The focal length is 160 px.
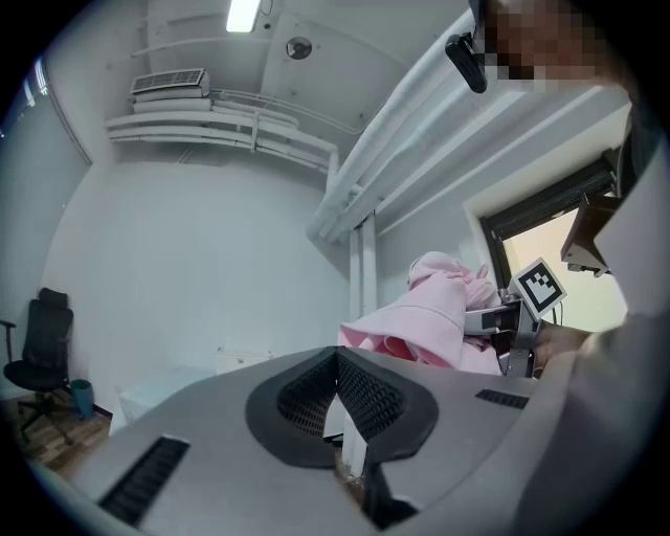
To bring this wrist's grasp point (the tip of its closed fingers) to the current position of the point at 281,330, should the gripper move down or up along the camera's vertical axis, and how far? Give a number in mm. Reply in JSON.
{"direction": "down", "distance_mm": 415}

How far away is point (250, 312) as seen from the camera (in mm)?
1071

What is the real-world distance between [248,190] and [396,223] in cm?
138.4

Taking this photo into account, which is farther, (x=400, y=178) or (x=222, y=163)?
(x=222, y=163)

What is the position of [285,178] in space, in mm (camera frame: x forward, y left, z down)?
(1497, 540, -963)

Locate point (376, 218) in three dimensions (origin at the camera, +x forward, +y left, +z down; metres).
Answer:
(1.365, -0.361, -0.461)

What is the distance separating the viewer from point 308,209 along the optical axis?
4.941 ft

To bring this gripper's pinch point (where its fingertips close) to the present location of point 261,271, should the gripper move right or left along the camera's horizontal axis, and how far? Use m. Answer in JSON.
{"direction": "left", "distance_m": 0.603}

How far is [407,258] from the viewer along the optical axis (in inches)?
42.71

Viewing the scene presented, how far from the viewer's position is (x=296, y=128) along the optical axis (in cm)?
115.1

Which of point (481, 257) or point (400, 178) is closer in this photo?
point (481, 257)

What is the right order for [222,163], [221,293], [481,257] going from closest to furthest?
[481,257], [221,293], [222,163]

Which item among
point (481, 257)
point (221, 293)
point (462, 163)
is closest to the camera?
point (481, 257)

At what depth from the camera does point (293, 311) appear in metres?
1.205

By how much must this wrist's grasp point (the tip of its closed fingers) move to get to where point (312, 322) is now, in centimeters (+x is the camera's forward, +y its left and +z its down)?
(112.9, 20.2, 38.6)

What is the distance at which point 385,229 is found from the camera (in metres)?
1.336

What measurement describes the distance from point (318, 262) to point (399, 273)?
692 mm

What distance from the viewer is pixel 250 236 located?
1.213 meters

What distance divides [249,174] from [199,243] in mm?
850

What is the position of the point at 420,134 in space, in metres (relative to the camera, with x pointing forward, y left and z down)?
(0.553, -0.393, -0.631)

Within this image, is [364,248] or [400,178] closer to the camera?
[400,178]

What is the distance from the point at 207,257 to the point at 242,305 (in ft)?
1.552

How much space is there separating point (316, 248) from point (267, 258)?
1.459ft

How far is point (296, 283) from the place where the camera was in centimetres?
127.7

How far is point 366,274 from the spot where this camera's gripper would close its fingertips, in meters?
0.998

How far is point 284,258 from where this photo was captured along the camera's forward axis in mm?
1288

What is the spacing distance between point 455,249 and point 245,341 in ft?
4.940
